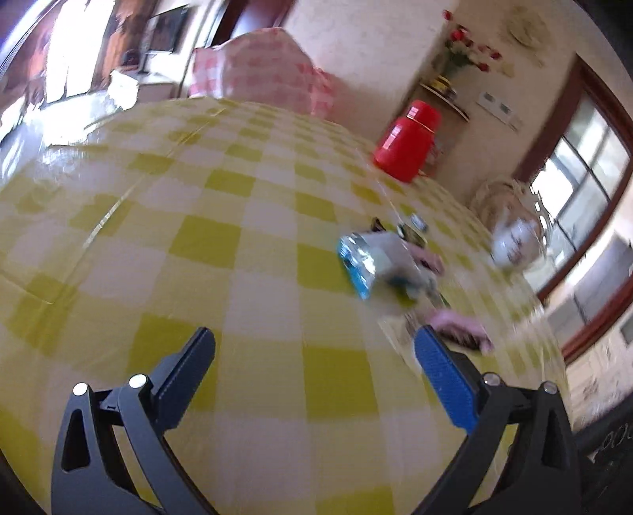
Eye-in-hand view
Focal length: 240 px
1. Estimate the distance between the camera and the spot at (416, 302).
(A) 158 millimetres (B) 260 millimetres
(B) 260 millimetres
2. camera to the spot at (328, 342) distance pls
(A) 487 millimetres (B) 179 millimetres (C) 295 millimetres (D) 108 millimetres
(B) 179 millimetres
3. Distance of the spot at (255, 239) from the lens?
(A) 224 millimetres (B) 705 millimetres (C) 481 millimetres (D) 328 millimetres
(A) 224 millimetres
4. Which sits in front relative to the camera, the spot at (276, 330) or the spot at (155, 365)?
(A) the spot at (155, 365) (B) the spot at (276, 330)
(A) the spot at (155, 365)
